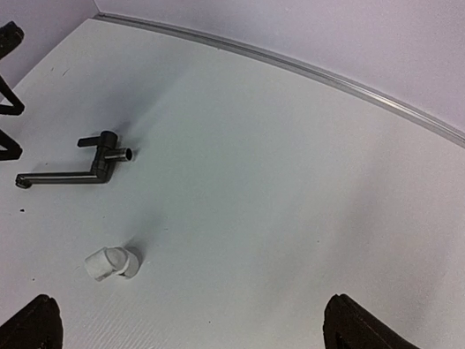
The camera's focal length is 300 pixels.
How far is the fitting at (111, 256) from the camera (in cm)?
35.6
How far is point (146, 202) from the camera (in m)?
0.425
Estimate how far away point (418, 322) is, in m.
0.256
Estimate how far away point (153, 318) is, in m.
0.339
